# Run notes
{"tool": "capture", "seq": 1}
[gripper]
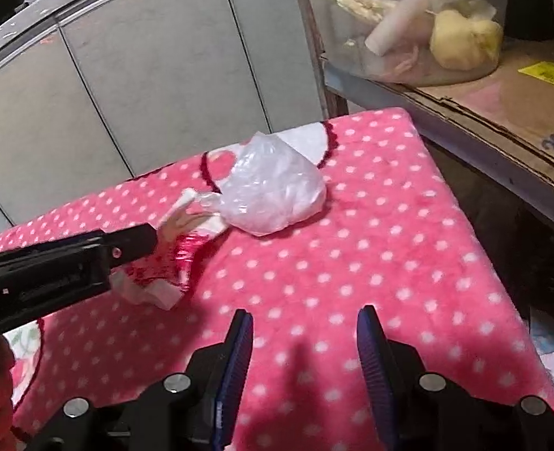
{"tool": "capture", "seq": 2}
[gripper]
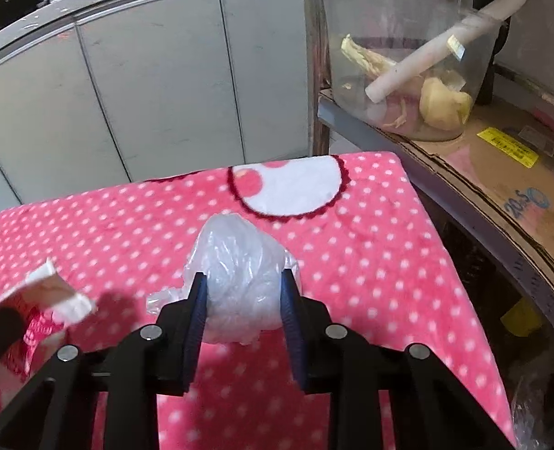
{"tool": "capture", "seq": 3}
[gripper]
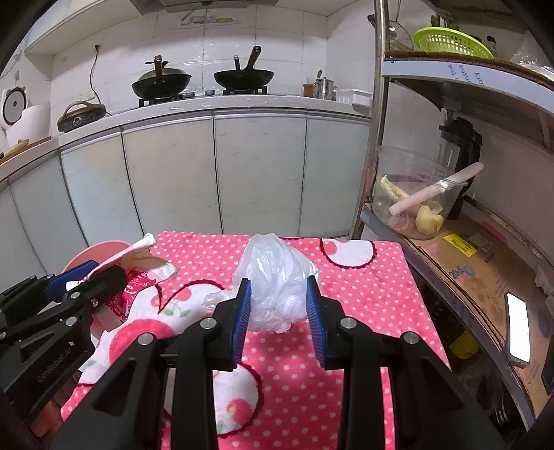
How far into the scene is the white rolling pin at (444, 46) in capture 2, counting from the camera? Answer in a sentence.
The depth is 23.0 centimeters.
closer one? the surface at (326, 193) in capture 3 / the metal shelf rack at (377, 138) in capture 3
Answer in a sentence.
It's the metal shelf rack at (377, 138) in capture 3.
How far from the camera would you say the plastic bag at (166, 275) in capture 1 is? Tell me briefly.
Approximately 20.7 centimeters.
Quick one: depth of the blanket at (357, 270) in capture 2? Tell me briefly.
20.8 centimeters from the camera.
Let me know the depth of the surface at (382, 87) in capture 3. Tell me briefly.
Around 38.1 centimeters.
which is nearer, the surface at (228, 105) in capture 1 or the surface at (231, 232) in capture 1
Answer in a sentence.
It looks like the surface at (231, 232) in capture 1 is nearer.
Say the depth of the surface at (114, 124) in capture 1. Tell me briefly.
77.3 centimeters.
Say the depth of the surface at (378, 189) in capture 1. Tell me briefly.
Looks like 23.2 centimeters.
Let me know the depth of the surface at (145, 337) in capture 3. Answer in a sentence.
The surface at (145, 337) in capture 3 sits about 6.3 centimeters away.
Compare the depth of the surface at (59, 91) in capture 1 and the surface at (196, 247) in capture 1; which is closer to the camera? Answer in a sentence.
I'd say the surface at (196, 247) in capture 1.
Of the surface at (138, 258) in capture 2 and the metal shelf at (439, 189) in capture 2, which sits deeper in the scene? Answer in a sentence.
The metal shelf at (439, 189) in capture 2 is farther.
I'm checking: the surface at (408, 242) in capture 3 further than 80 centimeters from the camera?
no
